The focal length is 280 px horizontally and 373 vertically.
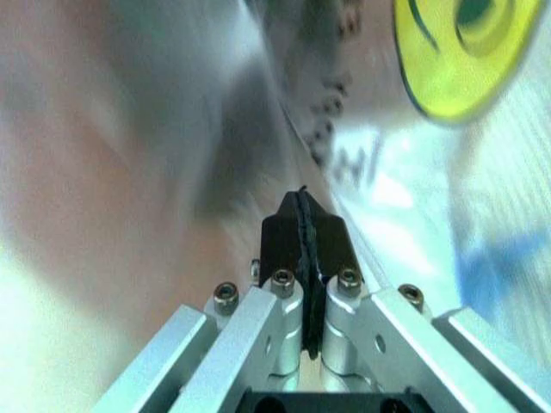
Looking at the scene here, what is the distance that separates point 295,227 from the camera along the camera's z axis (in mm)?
116

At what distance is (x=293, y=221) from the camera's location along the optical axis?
12.0 cm
